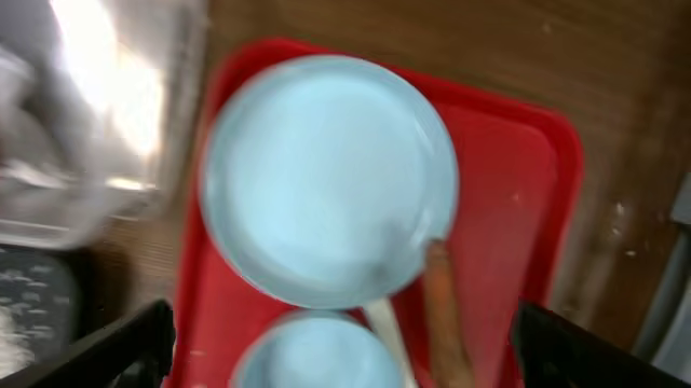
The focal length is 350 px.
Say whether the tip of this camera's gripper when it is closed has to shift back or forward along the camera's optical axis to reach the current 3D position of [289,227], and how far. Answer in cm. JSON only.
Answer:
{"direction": "forward", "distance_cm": 18.0}

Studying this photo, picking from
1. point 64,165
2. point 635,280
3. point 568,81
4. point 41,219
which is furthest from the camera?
point 635,280

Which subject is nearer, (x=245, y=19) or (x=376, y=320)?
(x=245, y=19)

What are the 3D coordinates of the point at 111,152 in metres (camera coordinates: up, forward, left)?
(0.031, 0.252, 0.170)

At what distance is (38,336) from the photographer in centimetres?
25.6

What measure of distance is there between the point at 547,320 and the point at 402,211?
0.674ft

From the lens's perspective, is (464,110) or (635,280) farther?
(635,280)

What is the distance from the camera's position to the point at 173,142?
0.256m

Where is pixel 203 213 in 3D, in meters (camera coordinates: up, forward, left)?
(-0.014, 0.267, 0.109)

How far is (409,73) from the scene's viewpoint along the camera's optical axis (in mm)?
272

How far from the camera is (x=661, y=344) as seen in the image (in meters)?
0.331

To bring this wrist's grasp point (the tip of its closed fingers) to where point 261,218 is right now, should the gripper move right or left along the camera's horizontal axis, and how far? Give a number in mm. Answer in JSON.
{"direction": "left", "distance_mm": 64}

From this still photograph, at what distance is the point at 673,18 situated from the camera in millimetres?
302

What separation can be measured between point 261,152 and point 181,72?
8.0cm

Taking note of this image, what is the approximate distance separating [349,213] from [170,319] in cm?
19.3

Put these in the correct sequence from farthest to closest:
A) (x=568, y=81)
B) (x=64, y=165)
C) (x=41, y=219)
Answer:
(x=568, y=81)
(x=64, y=165)
(x=41, y=219)

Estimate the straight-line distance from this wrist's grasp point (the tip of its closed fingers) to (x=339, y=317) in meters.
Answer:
0.198

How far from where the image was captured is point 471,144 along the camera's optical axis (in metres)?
0.289

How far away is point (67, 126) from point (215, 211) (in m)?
0.121

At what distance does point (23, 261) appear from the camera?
0.252 m

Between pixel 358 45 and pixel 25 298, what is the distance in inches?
12.24

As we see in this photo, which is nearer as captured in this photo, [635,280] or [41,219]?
[41,219]

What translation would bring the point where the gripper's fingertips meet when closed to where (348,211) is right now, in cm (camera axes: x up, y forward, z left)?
(2.1, 18.5, -0.3)

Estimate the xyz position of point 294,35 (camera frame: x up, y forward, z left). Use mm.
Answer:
(120, 262, 39)

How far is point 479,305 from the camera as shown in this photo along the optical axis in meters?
0.307

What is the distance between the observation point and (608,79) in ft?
0.985

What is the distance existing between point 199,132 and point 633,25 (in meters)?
0.371
